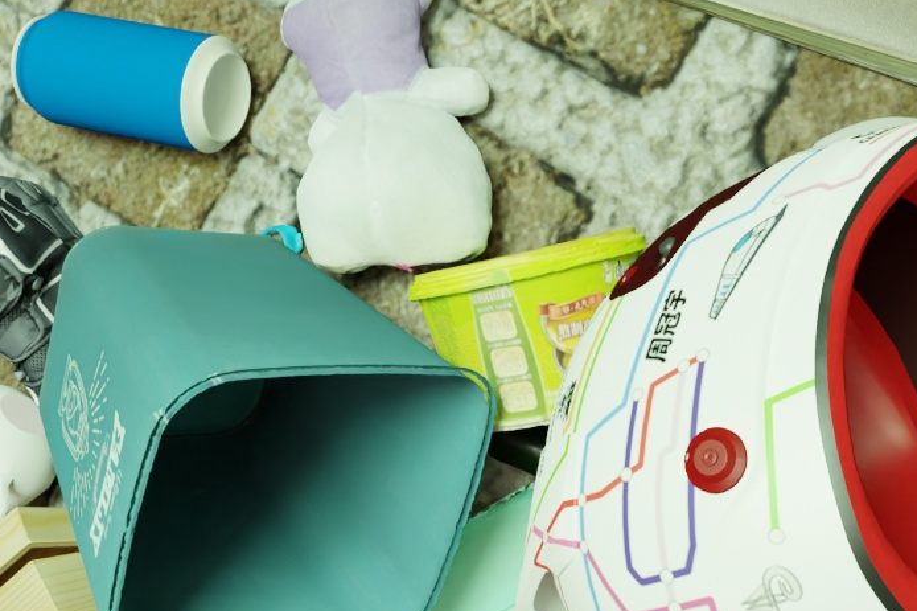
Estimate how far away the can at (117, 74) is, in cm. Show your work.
Edge pixels: (13, 55), (250, 102)
Physical size ~ 16.6 cm
Size in pixels = sqrt((250 - 13)**2 + (102 - 55)**2) = 242 px
Focal length ~ 1210 px
Distance = focal length * physical size / size in pixels = 1210 * 16.6 / 242 = 83.0 cm
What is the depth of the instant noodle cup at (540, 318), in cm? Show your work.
Edge pixels: (409, 299), (645, 247)
Physical size ~ 14.4 cm
Size in pixels = sqrt((645 - 409)**2 + (299 - 247)**2) = 242 px
Distance = focal length * physical size / size in pixels = 1210 * 14.4 / 242 = 72.0 cm
